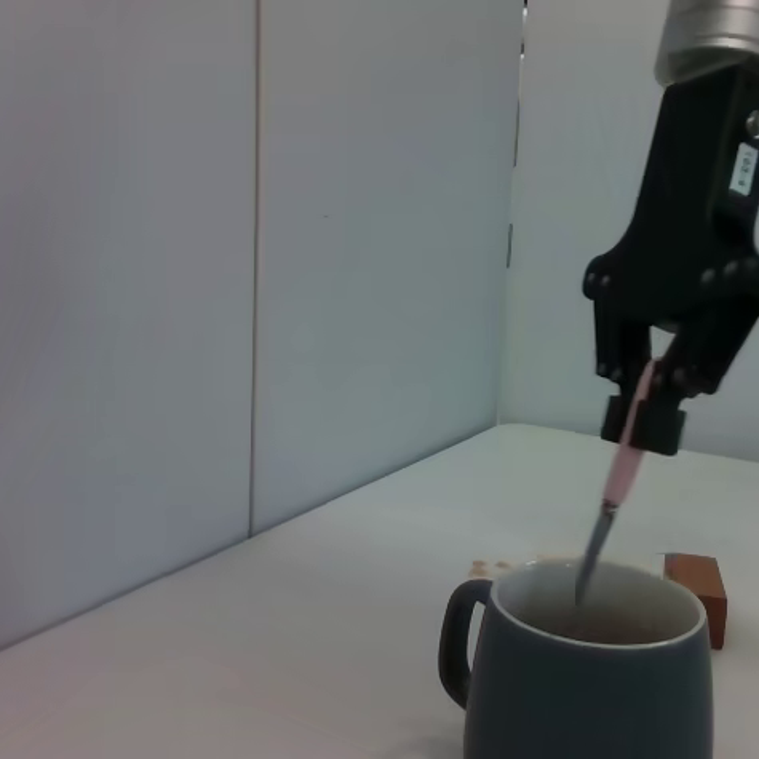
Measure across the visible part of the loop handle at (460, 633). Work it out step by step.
Actual span ≈ 5.2 cm
Edge pixels: (448, 694), (472, 578)
Span in pixels = √((472 - 448)² + (694 - 578)²) = 118 px
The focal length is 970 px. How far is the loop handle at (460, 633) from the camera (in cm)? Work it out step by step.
Distance from the camera = focal length × actual span / span in pixels = 970 × 5.2 / 118 = 42.7 cm
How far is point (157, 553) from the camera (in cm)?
57.2
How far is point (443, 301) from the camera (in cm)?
84.5
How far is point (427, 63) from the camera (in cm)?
76.7
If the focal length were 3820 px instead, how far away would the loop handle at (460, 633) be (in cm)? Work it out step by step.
Distance from the camera = focal length × actual span / span in pixels = 3820 × 5.2 / 118 = 168.3 cm
